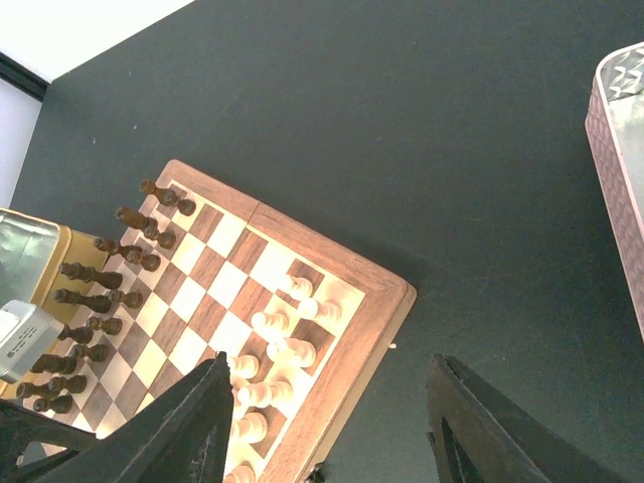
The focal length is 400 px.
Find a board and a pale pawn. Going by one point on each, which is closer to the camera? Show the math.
Board: at (217, 277), depth ≈ 31.9 cm
Pale pawn: at (252, 428), depth ≈ 24.9 cm
Comparison: 24.9 < 31.9
Closer to the camera: pale pawn
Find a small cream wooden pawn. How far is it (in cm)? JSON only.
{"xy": [298, 287], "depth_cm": 26.5}
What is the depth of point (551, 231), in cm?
23.9
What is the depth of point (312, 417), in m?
0.246
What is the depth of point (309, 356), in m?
0.253
